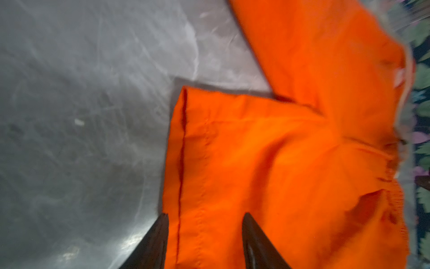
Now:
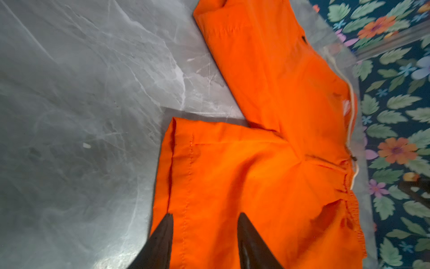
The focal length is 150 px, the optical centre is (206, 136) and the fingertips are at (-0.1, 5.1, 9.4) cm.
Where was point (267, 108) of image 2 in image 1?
[303, 77]
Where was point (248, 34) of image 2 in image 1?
out of view
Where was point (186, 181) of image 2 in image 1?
[201, 166]
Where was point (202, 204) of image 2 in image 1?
[220, 193]
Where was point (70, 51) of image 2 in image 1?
[50, 0]
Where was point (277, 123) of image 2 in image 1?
[313, 97]
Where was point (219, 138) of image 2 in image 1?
[241, 114]
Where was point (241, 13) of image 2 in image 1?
out of view
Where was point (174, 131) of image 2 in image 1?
[185, 104]
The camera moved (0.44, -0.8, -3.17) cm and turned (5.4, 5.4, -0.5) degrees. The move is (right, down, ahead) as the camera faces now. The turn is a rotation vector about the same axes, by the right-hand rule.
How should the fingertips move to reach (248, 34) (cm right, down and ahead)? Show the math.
Match in image 1: out of view, so can't triangulate
Depth by eye ≈ 18.9 cm
Right of the camera ≈ 5.3 cm
Down from the camera ≈ -12.0 cm
Offset = (right, down, depth) - fingertips = (5.3, -12.0, 18.9) - (-0.1, 5.1, 9.4) = (5.4, -17.1, 9.5) cm
Is that point where the fingertips would close? no
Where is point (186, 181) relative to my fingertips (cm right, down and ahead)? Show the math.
Match in image 1: (201, 166)
Lens distortion: small
With the camera's turn undone = (201, 166) rotated by (-5.4, -5.4, 0.5) degrees = (186, 181)
Disparity in x = 186 - 186 = 0 px, too small to triangulate
Depth by eye ≈ 16.3 cm
Right of the camera ≈ -2.2 cm
Down from the camera ≈ 4.6 cm
Offset = (right, down, depth) - fingertips = (-2.2, 4.6, 16.3) - (-0.1, 5.1, 9.4) = (-2.1, -0.5, 6.9) cm
Is that point where the fingertips would close? no
